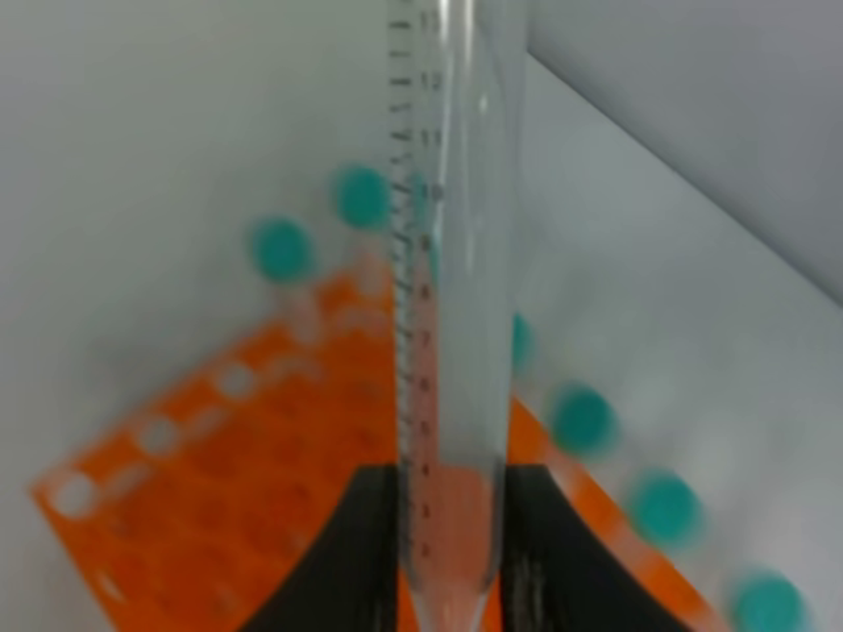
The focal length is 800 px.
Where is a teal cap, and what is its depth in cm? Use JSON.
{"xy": [663, 510], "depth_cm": 25.2}
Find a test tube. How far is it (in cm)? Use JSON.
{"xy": [282, 249], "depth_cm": 27.4}
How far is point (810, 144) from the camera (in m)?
0.381
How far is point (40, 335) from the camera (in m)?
0.385
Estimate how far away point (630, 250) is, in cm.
42.9
